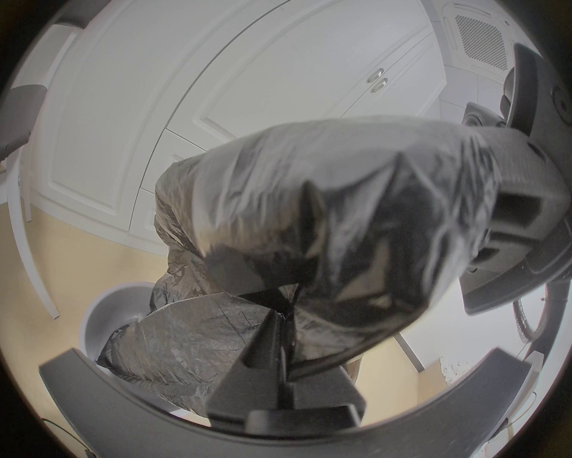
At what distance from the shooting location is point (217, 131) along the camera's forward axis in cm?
34.6

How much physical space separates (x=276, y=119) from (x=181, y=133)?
26.2cm

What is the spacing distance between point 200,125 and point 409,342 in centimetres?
248.4

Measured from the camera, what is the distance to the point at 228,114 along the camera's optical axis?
33.0cm

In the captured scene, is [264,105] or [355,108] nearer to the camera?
[264,105]

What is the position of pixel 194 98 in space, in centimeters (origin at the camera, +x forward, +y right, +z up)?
(26.7, -22.0, 31.5)

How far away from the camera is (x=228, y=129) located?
13.99 inches

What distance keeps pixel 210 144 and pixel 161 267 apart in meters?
0.472

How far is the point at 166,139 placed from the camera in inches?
11.67

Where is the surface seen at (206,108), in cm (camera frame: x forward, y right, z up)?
(29.6, -19.5, 30.1)

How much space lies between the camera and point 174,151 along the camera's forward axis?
1.066ft

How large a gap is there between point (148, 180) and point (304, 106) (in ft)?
1.649

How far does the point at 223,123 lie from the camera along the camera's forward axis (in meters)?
0.339

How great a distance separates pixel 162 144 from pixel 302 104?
0.407m

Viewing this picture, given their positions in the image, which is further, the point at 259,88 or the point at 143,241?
the point at 143,241

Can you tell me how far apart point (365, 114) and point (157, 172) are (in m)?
0.740

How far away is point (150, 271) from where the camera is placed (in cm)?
43.0

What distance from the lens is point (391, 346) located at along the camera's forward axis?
118.7 cm

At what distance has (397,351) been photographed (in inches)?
45.72

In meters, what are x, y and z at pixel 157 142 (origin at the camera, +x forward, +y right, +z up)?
(0.290, -0.325, 0.220)
